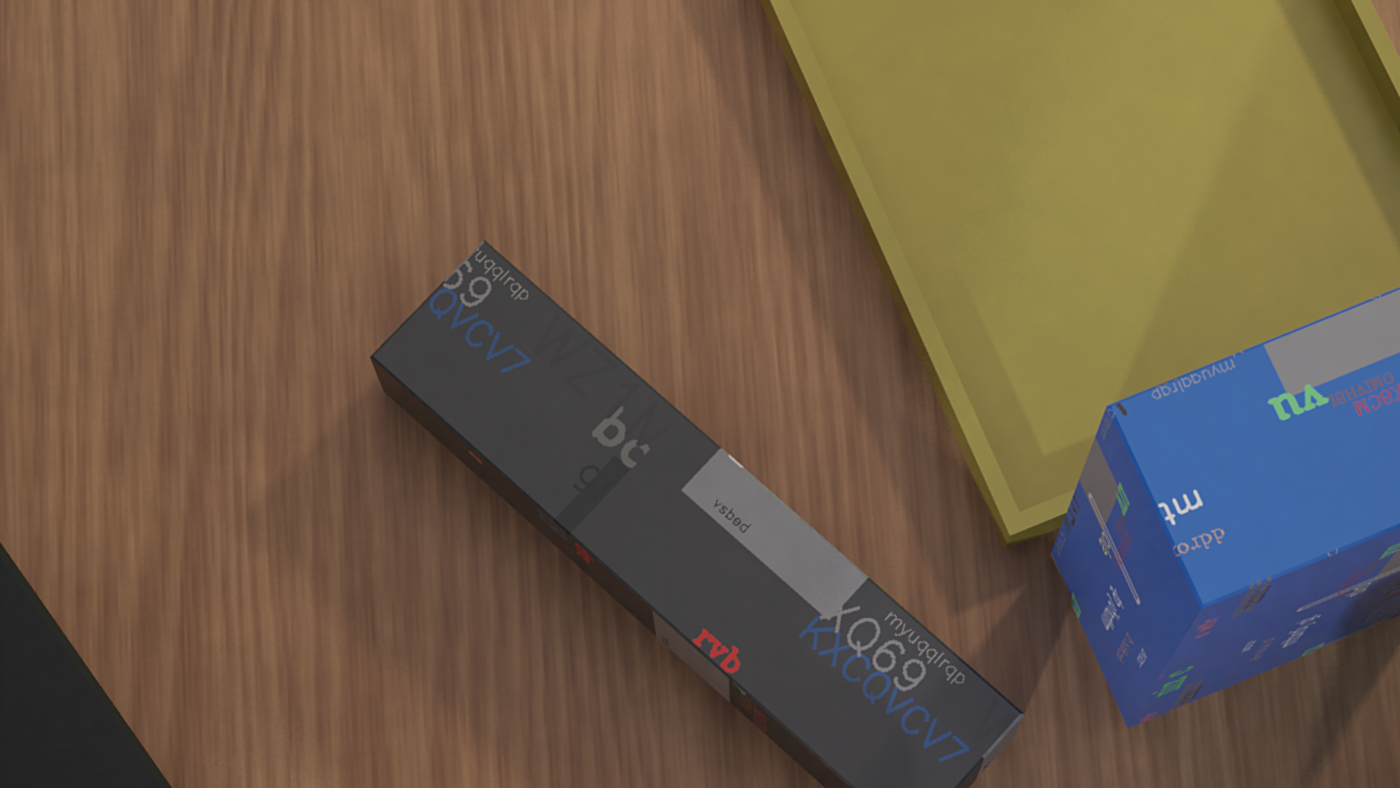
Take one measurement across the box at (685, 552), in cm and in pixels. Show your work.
Physical span ≈ 5.3 cm
Opposite edges: (632, 614), (753, 476)
Span in pixels = √((753 − 632)² + (614 − 476)²) = 184 px
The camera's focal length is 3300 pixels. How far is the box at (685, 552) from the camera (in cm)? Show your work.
Distance from the camera = focal length × physical span / span in pixels = 3300 × 5.3 / 184 = 95.1 cm
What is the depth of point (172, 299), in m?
0.99
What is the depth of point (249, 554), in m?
0.97
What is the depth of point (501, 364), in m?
0.94
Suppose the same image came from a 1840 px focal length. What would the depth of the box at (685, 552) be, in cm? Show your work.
Distance from the camera = focal length × physical span / span in pixels = 1840 × 5.3 / 184 = 53.0 cm
